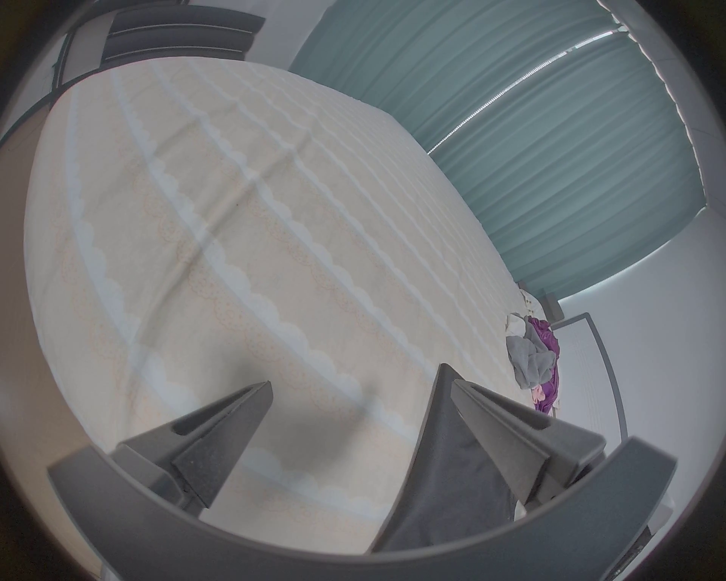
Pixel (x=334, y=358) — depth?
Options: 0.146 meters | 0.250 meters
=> 0.146 meters
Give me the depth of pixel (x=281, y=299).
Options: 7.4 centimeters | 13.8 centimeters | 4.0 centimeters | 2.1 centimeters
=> 13.8 centimeters
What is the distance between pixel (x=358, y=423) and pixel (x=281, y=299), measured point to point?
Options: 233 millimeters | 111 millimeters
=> 111 millimeters
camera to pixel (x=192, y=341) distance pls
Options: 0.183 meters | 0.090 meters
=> 0.090 meters
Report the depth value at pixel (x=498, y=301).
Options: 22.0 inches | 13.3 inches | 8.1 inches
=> 22.0 inches
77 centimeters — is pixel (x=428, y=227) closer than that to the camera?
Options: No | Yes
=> Yes
